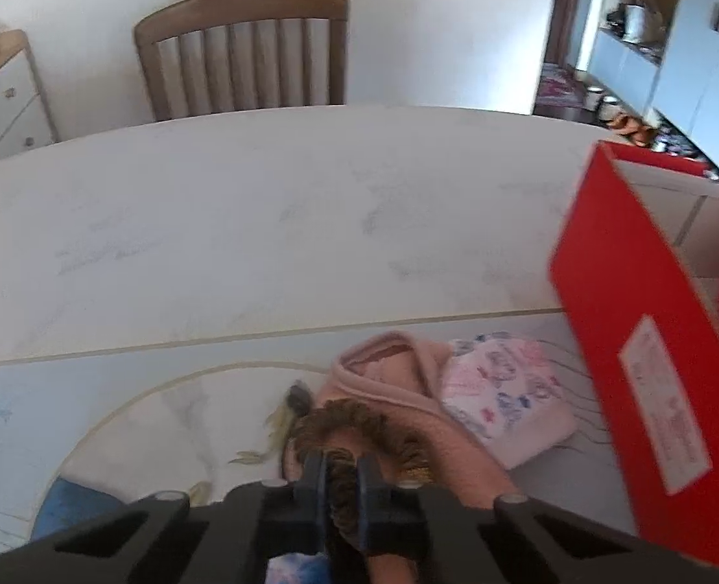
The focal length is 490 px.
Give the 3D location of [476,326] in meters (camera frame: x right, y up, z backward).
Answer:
(0.071, -0.020, -0.285)

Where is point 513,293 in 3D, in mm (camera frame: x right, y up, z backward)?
(100, 0, -306)

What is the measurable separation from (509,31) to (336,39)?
46.4cm

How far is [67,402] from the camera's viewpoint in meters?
0.239

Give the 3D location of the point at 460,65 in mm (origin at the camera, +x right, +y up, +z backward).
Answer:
(256, 583, -1119)

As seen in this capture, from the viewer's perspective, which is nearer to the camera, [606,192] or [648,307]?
[648,307]

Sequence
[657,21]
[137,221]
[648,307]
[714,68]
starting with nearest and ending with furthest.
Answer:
[648,307] → [137,221] → [714,68] → [657,21]

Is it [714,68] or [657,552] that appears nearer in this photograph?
[657,552]

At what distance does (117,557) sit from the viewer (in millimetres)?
61

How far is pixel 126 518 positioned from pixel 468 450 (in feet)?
0.450

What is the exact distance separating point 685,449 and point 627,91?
2.754 meters

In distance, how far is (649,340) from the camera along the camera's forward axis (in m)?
0.196

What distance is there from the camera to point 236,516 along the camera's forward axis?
8.0 centimetres

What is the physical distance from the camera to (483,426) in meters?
0.195

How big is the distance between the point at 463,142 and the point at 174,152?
0.885 feet

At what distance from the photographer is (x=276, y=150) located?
16.43 inches

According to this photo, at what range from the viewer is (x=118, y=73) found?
0.966 metres

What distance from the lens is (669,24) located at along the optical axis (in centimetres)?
186.7

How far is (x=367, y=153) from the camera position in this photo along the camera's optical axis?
41.5cm

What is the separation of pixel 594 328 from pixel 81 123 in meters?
1.227

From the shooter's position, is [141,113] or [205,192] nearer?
[205,192]

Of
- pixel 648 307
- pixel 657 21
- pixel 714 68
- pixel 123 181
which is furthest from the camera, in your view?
pixel 657 21

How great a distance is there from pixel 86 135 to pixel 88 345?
3.437 feet
